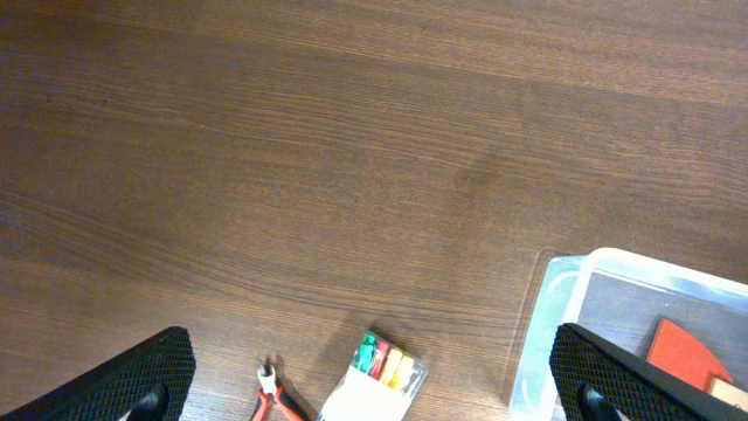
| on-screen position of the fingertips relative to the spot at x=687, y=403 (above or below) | above |
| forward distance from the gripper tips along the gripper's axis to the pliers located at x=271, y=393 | 0.186m |
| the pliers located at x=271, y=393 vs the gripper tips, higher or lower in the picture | lower |
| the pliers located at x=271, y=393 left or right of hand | left |
